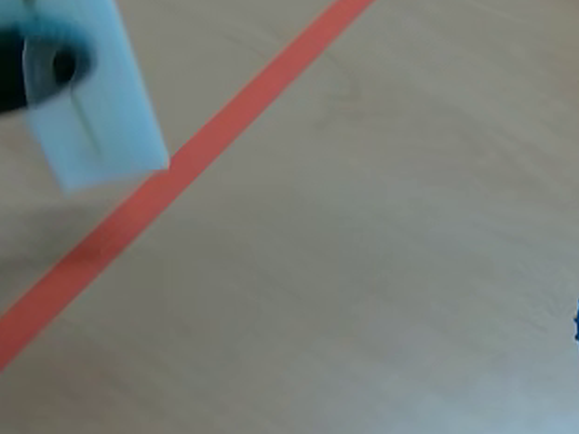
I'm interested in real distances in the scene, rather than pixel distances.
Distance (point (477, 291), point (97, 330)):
18.5 centimetres
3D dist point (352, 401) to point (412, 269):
8.1 centimetres
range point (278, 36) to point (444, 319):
22.4 centimetres
